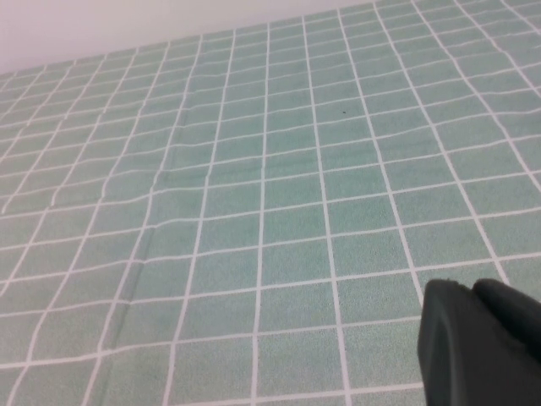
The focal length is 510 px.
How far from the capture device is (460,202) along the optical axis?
36.3 cm

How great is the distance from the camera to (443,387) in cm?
6.8

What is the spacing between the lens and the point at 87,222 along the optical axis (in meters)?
0.43

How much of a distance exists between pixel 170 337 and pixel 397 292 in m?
0.14

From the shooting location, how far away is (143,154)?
51.4 cm

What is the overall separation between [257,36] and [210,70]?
108 mm

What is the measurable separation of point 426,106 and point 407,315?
251mm

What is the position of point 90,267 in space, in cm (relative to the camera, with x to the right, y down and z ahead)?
(-13.1, 4.3, 38.1)

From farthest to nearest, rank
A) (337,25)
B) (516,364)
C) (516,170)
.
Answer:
(337,25), (516,170), (516,364)

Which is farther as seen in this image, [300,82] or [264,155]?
[300,82]

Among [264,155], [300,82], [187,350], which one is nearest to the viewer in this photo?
[187,350]

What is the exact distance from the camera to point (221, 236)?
1.260ft

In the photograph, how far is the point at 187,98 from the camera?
0.61m

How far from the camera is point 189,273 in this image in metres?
0.36

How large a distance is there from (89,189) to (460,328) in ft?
1.44

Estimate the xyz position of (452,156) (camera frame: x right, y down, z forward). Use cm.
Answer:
(14.7, -4.3, 40.8)

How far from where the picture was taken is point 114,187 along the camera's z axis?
471mm

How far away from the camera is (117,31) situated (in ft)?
2.57

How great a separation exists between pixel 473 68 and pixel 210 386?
0.41 m

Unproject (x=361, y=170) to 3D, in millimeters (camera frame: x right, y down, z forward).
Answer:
(77, -33, 419)

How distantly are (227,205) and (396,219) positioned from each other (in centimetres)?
13.5

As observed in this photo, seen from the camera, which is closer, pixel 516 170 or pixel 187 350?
pixel 187 350

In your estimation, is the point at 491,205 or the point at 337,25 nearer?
the point at 491,205
